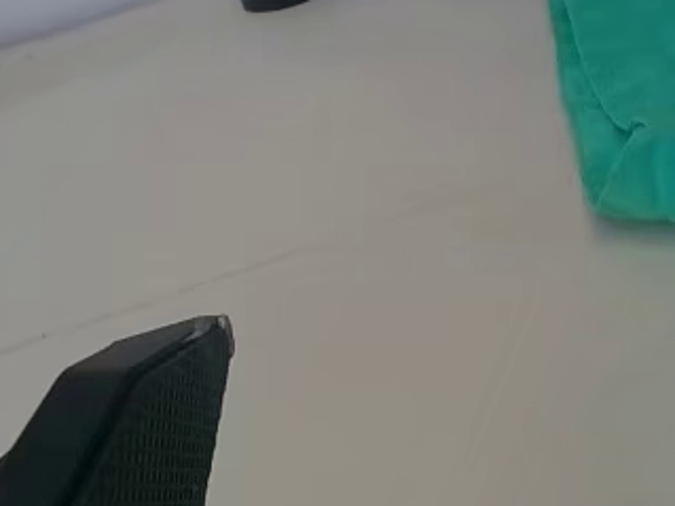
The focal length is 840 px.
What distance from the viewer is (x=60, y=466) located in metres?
0.068

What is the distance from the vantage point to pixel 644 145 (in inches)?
9.22

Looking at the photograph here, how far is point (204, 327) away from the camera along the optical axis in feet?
0.326

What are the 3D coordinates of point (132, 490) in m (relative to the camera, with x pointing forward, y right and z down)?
(0.075, -0.018, 0.021)

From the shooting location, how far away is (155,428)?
81 mm

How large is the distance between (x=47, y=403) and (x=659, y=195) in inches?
7.60

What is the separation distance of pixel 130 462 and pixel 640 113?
226 mm

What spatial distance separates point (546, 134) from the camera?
0.980 feet

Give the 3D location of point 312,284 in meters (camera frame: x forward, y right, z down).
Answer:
(0.264, -0.007, 0.010)

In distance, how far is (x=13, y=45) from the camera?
0.623m

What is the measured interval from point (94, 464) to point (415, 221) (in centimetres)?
21.4

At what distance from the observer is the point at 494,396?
196 mm

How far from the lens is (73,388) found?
7.9 centimetres

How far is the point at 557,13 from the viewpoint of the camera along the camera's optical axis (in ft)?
1.200

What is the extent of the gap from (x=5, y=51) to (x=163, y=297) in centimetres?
40.6

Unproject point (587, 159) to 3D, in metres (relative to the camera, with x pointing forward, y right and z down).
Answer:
(0.256, 0.079, -0.030)
